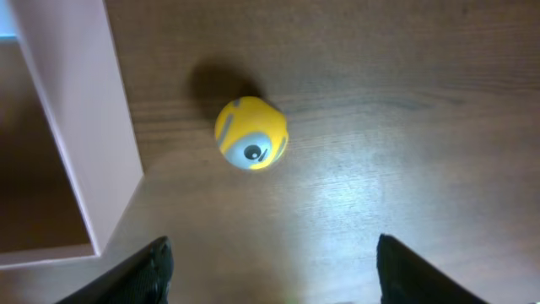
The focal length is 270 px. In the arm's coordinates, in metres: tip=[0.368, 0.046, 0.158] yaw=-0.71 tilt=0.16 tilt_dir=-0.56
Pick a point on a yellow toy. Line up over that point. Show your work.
Yellow toy: at (251, 134)
Spot straight below the gripper: (243, 139)
Offset right in the picture ≈ 0.006 m
Offset up in the picture ≈ 0.004 m
Picture right, in the arm's axes = (cos(yaw), sin(yaw)) = (cos(-0.71), sin(-0.71)) = (0.758, -0.652)
Picture up, in the arm's axes = (-sin(yaw), cos(yaw)) = (0.652, 0.758)
Move = offset right × picture right + offset up × picture up = 0.006 × (0.758, -0.652) + 0.004 × (0.652, 0.758) = (0.007, -0.001) m
New position = tip + move = (0.368, 0.046) + (0.007, -0.001) = (0.375, 0.045) m
Length of the move = √(0.007² + (-0.001)²) = 0.007 m
Lined up to begin with (within 0.02 m)? 0.007 < 0.02, so yes
